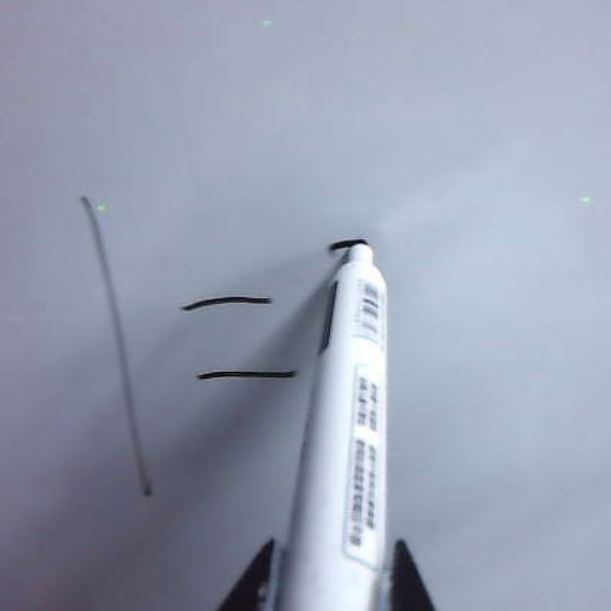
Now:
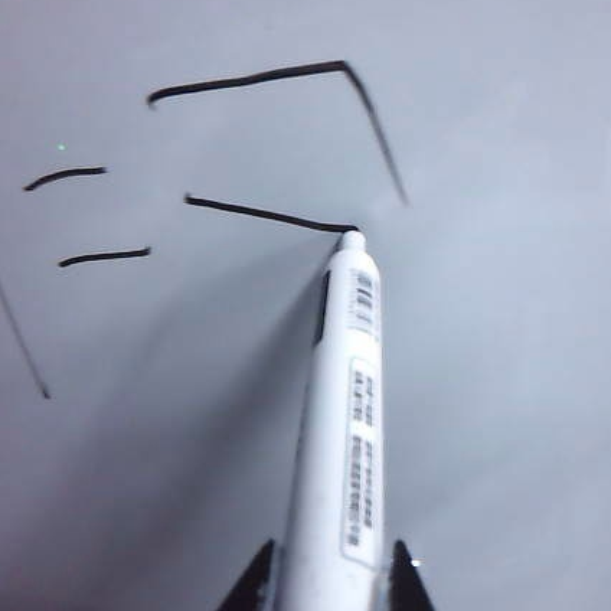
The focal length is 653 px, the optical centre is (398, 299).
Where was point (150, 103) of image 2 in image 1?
[329, 248]
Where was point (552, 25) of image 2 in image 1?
out of view
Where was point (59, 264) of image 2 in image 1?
[199, 376]
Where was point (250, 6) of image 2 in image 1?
[445, 180]
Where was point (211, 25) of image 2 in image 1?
[404, 191]
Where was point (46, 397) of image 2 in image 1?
[150, 494]
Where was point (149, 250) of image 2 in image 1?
[293, 372]
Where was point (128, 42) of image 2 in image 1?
[321, 197]
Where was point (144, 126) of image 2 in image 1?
[318, 266]
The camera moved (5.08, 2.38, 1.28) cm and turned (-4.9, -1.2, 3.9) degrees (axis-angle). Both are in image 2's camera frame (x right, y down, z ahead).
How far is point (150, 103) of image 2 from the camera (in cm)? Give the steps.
In image 1: (329, 248)
Lens distortion: small
Corrected for the turn = (329, 248) rotated by (4.9, 1.2, -3.9) degrees = (337, 196)
Disparity in x = 337 - 150 = 187 px
Pixels from centre = 337 - 398 = -61 px
Depth = (focal length · move right - pixels from centre · move ahead) / disparity = (653 · 5.08 - (-61) · 1.28) / 187 = (3317.24 - (-78.08)) / 187 = 3395.32 / 187 = 18.2 cm
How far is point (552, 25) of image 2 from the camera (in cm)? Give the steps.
In image 1: out of view, so can't triangulate
Estimated depth ≈ 15.1 cm
